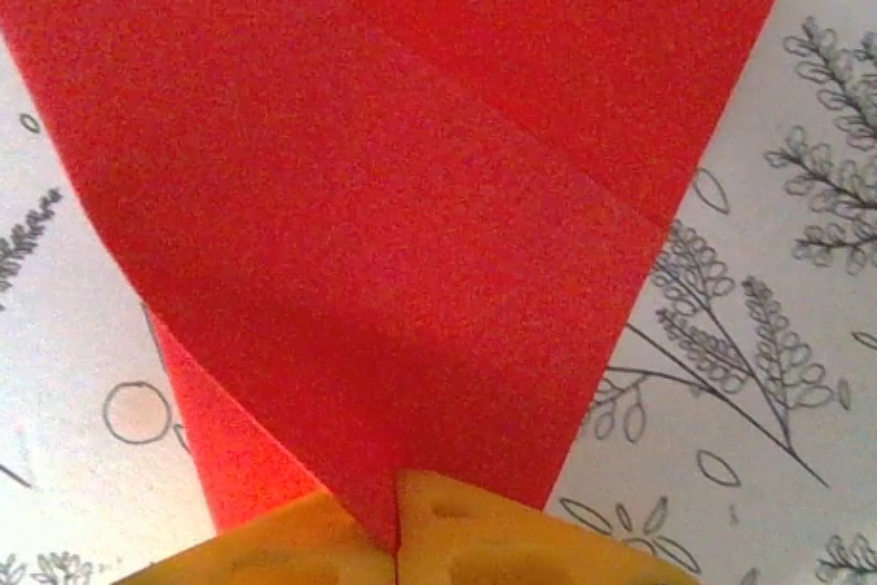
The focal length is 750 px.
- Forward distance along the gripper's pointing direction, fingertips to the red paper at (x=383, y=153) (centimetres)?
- 2.4 centimetres.
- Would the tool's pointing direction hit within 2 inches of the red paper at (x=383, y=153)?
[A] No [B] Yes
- B
